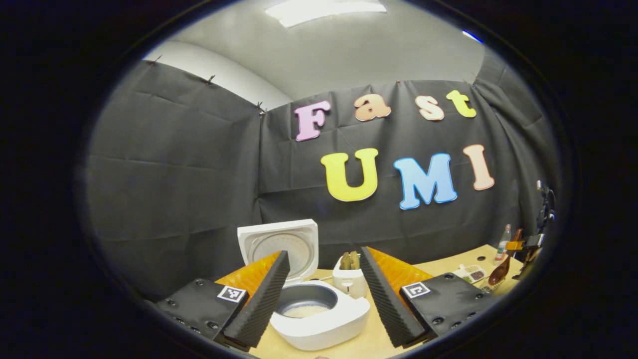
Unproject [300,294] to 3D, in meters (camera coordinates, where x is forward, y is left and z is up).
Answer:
(0.443, 0.072, -0.478)

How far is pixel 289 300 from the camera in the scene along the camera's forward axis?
41.2 cm

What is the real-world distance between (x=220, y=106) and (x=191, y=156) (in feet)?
1.772

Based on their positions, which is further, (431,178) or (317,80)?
(317,80)

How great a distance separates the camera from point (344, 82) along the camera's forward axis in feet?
8.202

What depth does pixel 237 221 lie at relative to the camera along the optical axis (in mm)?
965

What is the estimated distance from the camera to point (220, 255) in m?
0.765

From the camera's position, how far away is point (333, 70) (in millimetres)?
2185

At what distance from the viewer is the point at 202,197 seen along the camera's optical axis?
75.8 cm

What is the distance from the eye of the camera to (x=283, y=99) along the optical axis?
294.5 centimetres

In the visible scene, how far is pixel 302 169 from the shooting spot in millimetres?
1093

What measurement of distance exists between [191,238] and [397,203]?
3.921 feet

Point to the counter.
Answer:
(371, 344)

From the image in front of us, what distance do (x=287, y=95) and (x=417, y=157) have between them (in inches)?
130.99

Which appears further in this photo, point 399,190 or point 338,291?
point 399,190

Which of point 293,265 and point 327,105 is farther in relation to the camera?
point 327,105

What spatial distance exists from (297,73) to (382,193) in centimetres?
289.7

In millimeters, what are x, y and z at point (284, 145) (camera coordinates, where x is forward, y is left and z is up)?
(1220, 286, 326)
